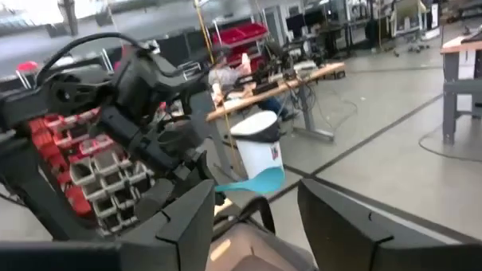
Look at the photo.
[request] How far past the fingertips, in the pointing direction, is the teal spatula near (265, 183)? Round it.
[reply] 0.21 m forward.
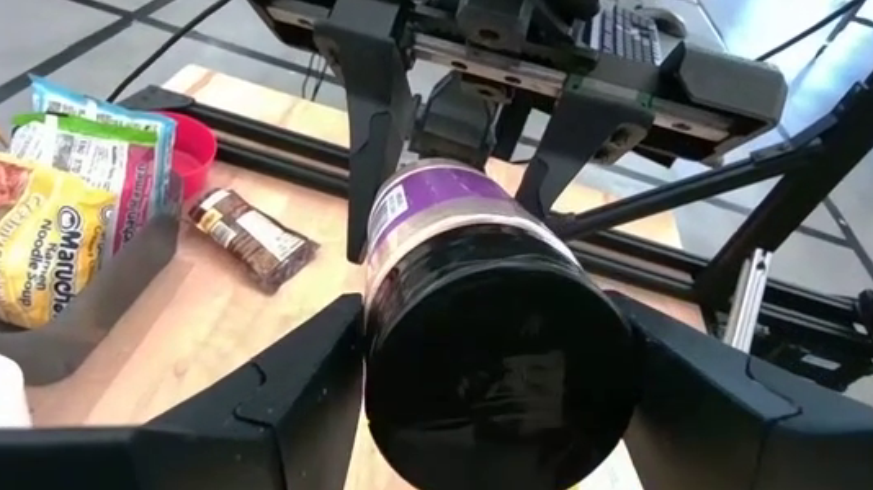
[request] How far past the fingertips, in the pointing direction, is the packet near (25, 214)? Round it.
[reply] 0.27 m forward.
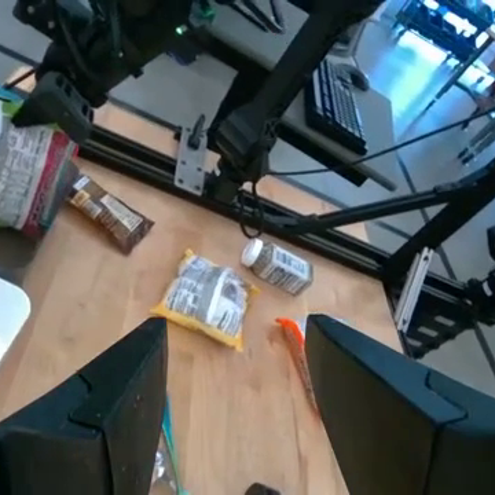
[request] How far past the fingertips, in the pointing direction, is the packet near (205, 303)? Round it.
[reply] 0.40 m forward.
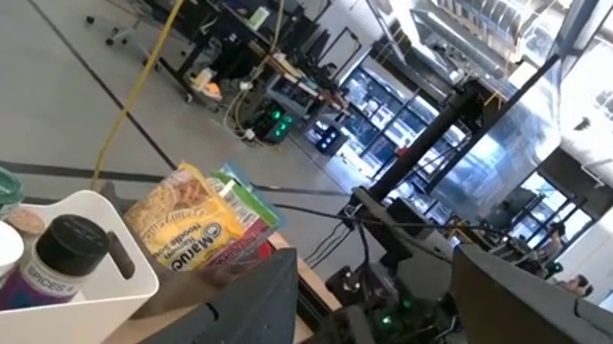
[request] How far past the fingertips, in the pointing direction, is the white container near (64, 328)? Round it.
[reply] 0.17 m forward.
